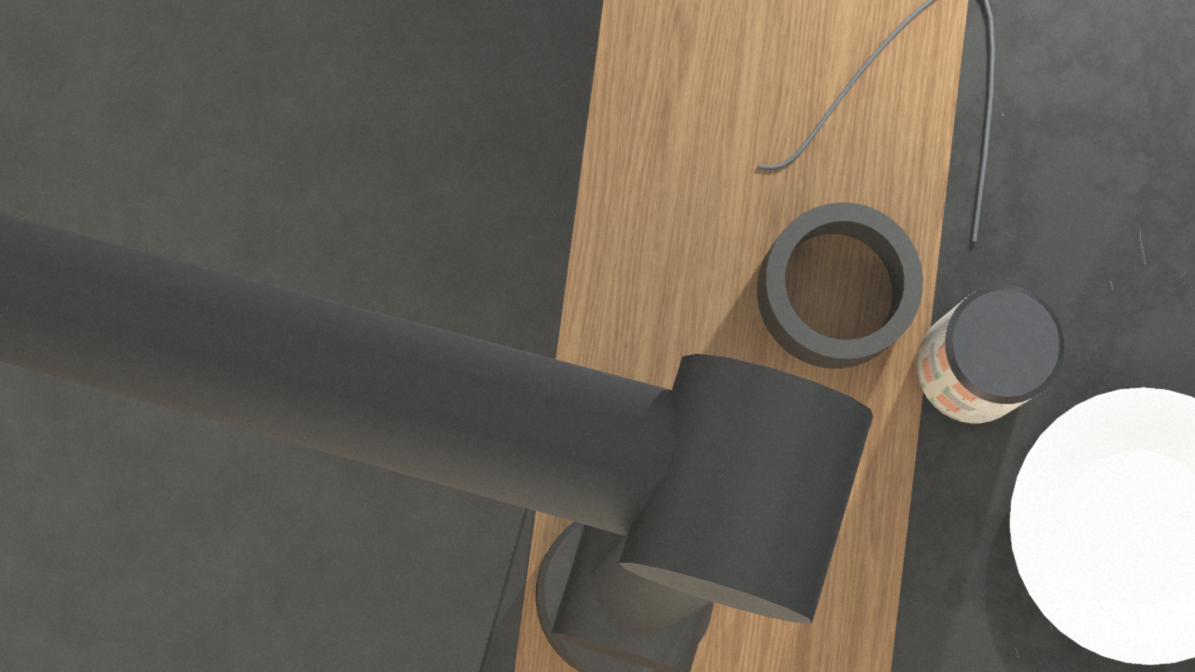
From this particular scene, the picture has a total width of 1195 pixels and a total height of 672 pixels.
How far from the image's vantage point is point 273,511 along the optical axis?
2.852 meters

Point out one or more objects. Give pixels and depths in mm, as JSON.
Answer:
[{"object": "can", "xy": [991, 354], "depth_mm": 1974}]

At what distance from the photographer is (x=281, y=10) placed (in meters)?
2.917

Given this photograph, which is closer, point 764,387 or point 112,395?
point 764,387

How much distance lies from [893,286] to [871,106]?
4.73 inches

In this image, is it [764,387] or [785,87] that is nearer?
[764,387]

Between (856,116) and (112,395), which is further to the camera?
(112,395)

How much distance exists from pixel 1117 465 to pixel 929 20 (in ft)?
1.032

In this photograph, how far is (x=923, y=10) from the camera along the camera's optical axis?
211.6cm

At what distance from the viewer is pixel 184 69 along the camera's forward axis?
114.27 inches

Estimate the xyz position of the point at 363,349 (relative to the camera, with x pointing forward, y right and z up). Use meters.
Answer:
(1.378, -0.100, -0.006)

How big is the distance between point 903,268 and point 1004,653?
0.255 metres

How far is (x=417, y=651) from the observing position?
2844mm

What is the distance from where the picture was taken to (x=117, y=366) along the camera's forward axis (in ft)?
4.633

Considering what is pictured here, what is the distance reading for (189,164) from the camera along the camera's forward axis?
2891 millimetres

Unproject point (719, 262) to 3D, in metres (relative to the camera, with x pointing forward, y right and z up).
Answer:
(2.082, 0.078, 0.047)

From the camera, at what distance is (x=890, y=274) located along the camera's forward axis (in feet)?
6.841

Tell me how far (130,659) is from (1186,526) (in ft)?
3.599
